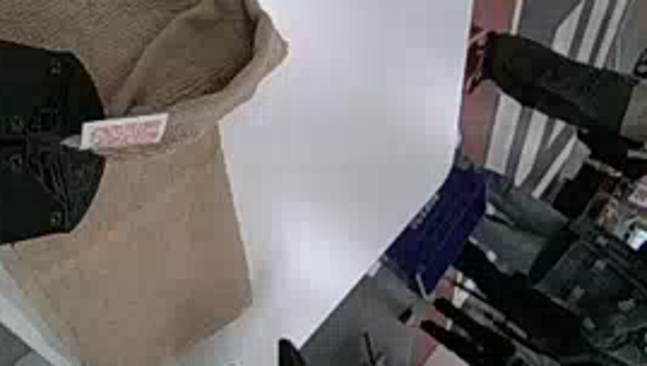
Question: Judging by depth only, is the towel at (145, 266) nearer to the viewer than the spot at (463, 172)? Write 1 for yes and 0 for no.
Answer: 1

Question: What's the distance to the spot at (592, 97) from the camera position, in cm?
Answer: 245 cm.

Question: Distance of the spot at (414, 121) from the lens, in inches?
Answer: 27 in.

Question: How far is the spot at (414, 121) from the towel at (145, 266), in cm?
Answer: 41 cm.

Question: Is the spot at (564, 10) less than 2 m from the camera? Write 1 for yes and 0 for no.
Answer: 0

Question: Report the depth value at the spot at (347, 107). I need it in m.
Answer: 0.53 m.

